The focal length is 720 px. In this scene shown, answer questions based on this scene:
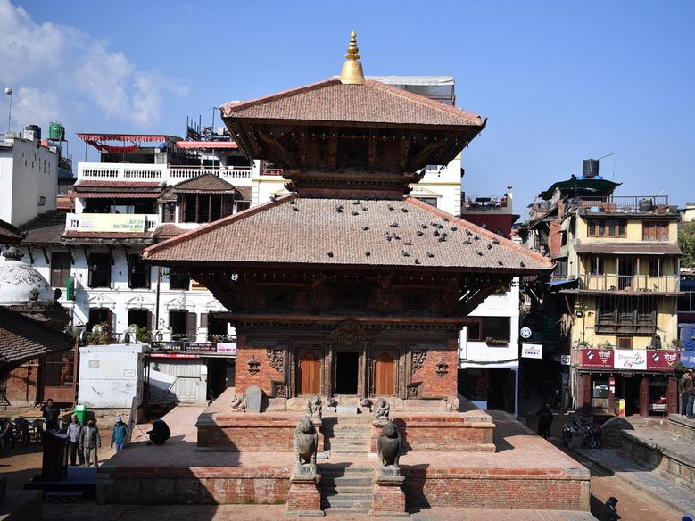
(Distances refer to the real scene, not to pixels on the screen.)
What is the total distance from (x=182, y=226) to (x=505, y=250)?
82.0 feet

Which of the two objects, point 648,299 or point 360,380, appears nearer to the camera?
point 360,380

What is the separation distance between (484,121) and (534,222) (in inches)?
1375

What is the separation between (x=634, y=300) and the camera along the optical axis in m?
42.5

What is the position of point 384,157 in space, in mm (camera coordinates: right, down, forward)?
(1210, -3329, 23240)

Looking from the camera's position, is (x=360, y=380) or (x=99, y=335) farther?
(x=99, y=335)

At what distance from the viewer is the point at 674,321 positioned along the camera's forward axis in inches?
1667

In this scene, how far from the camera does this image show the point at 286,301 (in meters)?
21.6

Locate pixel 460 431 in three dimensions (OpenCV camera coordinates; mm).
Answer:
(3268, 4928, 20765)

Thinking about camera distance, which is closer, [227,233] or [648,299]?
[227,233]

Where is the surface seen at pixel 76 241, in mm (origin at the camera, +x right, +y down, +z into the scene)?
(-15577, -1103, 41245)

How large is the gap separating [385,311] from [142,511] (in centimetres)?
866

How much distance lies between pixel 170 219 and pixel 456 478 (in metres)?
28.1

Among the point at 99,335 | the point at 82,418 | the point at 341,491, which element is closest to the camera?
the point at 341,491

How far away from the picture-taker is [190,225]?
41586mm

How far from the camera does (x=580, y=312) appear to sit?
42.6 m

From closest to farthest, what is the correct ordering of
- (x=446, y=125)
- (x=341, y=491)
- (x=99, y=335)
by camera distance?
(x=341, y=491) → (x=446, y=125) → (x=99, y=335)

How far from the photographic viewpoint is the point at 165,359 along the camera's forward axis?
38.0 metres

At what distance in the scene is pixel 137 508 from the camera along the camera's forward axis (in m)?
18.1

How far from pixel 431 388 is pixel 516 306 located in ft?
67.6

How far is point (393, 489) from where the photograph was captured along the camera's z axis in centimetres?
1777

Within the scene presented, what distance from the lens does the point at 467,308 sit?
2175cm

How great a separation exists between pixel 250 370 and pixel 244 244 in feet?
12.6
